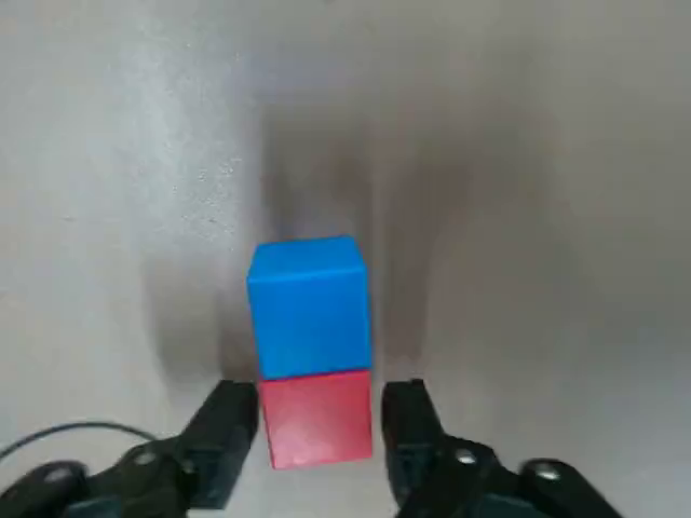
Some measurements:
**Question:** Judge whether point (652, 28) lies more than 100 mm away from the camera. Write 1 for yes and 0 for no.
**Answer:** 1

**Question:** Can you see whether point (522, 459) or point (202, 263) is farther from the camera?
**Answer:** point (522, 459)

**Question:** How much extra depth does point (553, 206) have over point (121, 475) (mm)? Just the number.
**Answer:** 68

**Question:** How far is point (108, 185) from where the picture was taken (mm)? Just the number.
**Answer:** 140

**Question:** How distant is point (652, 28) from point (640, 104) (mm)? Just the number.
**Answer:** 24

